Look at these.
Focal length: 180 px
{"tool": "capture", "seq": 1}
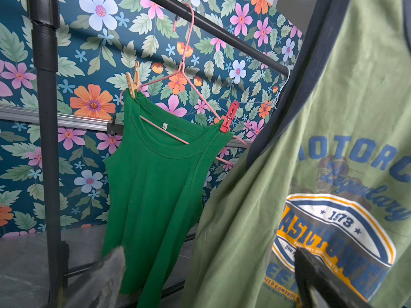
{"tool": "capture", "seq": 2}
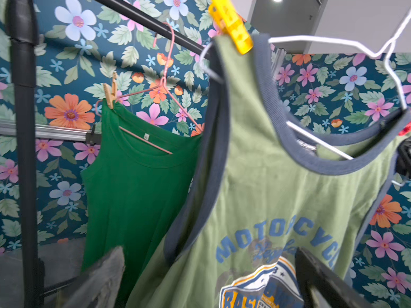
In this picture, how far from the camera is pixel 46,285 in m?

about 0.520 metres

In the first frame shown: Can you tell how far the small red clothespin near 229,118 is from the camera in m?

about 0.323 metres

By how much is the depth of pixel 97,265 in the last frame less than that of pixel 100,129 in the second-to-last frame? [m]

0.504 metres

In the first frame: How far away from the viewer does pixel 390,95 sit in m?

about 0.185 metres

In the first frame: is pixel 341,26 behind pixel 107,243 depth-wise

no

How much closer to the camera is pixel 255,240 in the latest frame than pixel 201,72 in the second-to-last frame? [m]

0.448 metres

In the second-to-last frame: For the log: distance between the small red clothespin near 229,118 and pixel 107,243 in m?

about 0.460 metres

